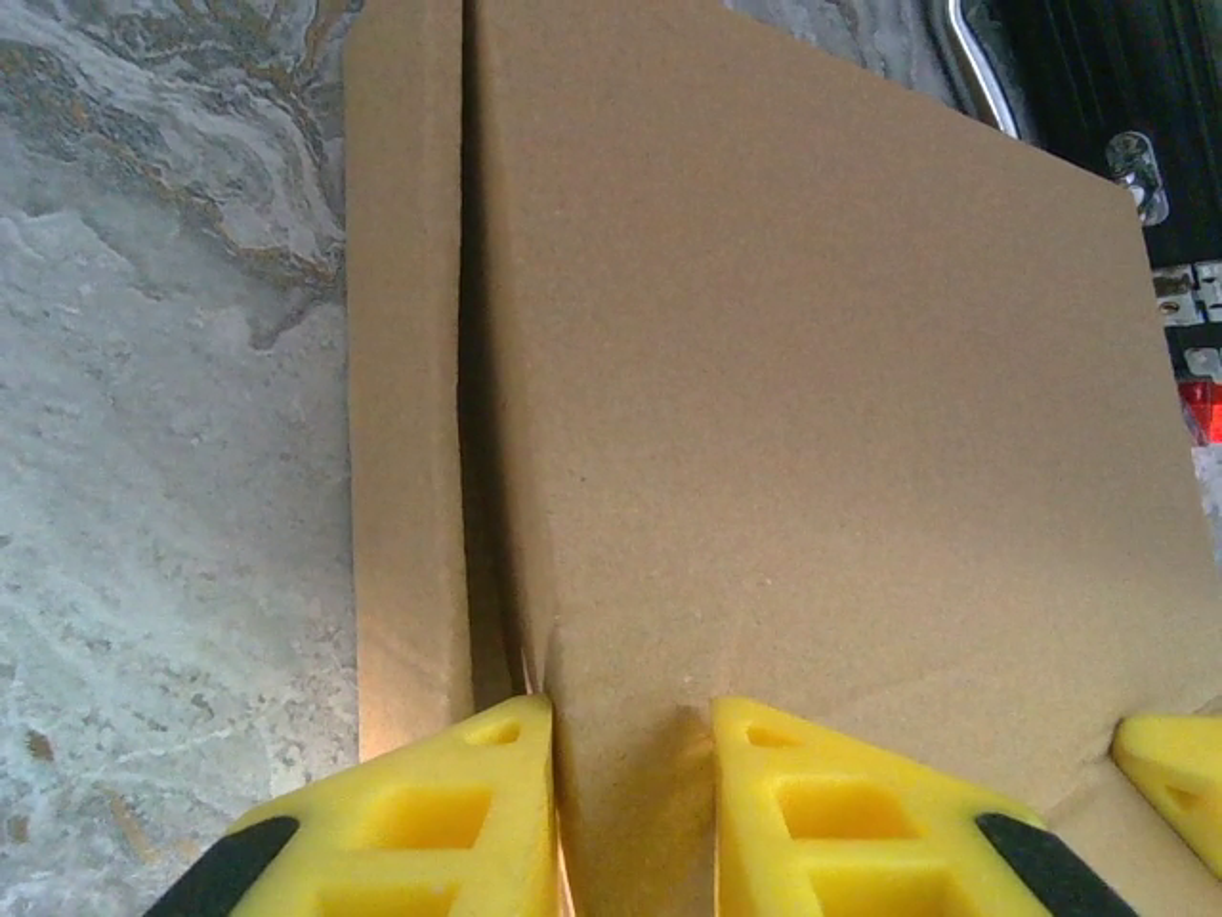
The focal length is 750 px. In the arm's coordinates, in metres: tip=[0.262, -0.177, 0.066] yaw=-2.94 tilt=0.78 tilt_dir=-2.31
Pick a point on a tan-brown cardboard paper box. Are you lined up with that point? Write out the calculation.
Tan-brown cardboard paper box: pixel (846, 467)
Going straight down, the gripper lands at: (630, 741)
Gap right in the picture ~ 0.052 m
Gap up in the picture ~ 0.033 m
Picture right, in the arm's axes = (cos(yaw), sin(yaw)) = (cos(-2.94), sin(-2.94)) = (-0.980, -0.200)
Picture up, in the arm's axes = (-sin(yaw), cos(yaw)) = (0.200, -0.980)
Move = gap right * picture right + gap up * picture up = 0.052 * (-0.980, -0.200) + 0.033 * (0.200, -0.980) = (-0.044, -0.043) m
Target = tip + move = (0.262, -0.177) + (-0.044, -0.043) = (0.218, -0.220) m
Length of the move = sqrt((-0.044)**2 + (-0.043)**2) = 0.062 m
Lined up (within 0.02 m)? 0.062 >= 0.02, so no
